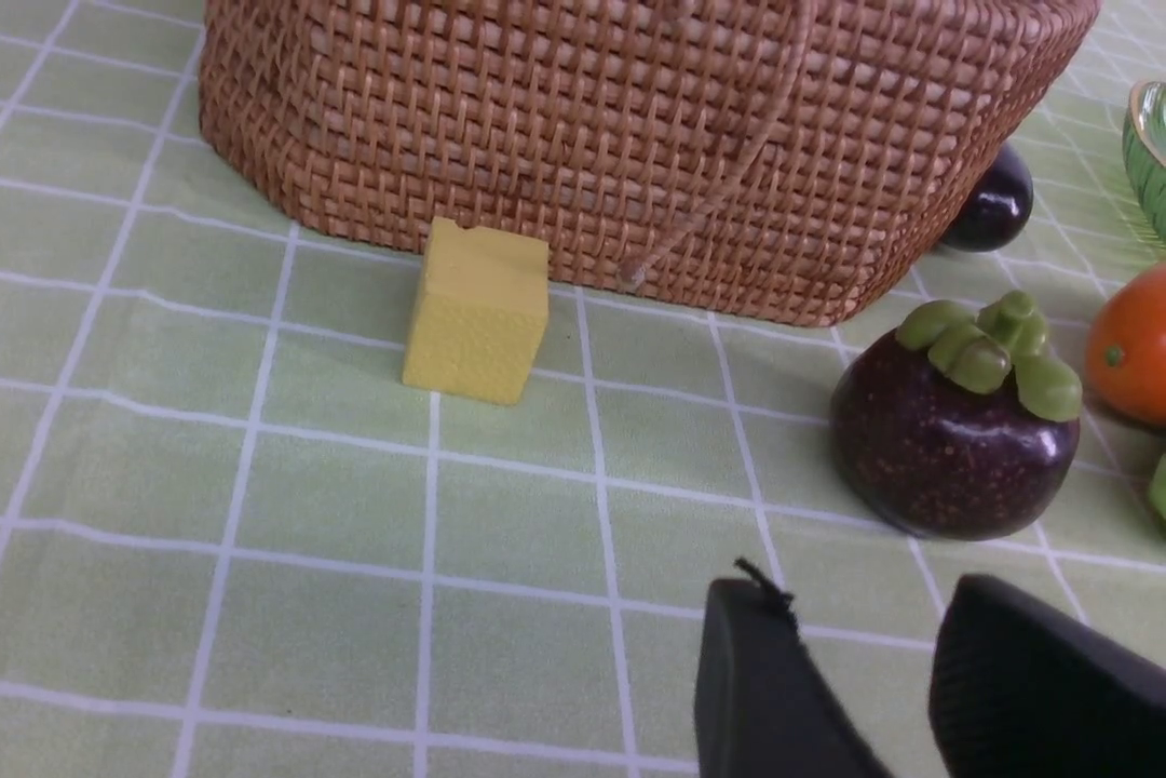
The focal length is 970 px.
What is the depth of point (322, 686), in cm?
21.9
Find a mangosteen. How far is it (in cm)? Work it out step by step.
Location: (957, 453)
Edge pixels: (942, 300), (971, 541)
Size in the image = √((971 − 942)² + (541 − 300)²) = 243 px
Physical size ≈ 6.8 cm
Distance = focal length × physical size ÷ size in the image = 970 × 6.8 ÷ 243 = 27.1 cm
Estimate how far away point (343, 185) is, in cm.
29.9
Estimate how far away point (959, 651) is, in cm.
10.8
